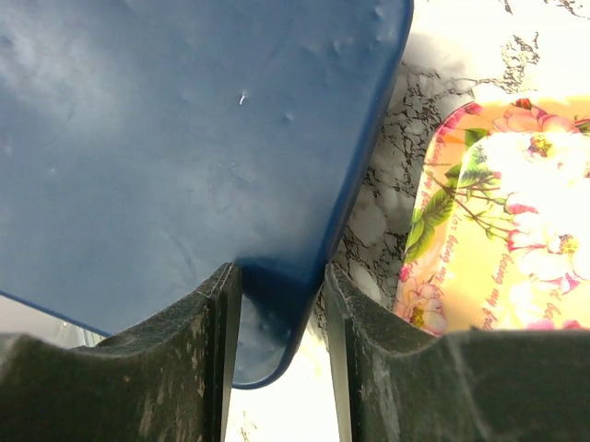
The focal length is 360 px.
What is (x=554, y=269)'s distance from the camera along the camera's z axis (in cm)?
13.1

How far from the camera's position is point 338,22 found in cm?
13.7

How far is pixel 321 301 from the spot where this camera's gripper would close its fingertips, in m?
0.073

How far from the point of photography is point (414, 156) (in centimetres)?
17.9

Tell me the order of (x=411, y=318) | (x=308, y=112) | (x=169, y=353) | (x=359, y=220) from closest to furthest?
(x=169, y=353), (x=308, y=112), (x=411, y=318), (x=359, y=220)

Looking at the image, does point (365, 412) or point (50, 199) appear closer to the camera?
point (365, 412)

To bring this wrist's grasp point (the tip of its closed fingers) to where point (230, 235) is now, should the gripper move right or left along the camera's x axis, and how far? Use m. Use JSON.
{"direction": "left", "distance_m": 0.021}

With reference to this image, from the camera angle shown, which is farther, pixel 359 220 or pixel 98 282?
pixel 359 220

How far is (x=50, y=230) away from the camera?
0.155 m

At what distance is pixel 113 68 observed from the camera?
0.150m

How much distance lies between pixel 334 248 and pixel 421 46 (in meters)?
0.115

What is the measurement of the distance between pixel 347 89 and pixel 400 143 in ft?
0.194

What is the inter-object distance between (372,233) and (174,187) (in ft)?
0.337

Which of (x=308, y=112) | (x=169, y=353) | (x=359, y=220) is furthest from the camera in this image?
(x=359, y=220)

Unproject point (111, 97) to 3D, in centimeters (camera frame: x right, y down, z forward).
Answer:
(-7.8, -5.3, 15.0)

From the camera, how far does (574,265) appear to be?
126 mm

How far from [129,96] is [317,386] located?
0.593 feet

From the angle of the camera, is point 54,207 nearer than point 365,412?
No

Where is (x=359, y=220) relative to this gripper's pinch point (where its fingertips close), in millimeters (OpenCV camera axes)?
(40, -21, 50)

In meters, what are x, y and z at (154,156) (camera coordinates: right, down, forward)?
(-0.059, -0.028, 0.149)

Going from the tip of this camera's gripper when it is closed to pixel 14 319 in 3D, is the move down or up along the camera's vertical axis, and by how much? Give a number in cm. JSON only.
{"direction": "down", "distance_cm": 13.4}

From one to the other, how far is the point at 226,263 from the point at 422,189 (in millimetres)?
88

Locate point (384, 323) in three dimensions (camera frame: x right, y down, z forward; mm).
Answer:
(20, 23, 82)

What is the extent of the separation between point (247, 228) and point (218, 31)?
8.0 cm

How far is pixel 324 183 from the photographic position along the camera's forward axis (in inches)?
5.47

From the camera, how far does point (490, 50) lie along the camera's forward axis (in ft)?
0.512

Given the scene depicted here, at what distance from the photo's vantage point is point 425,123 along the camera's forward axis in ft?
0.577
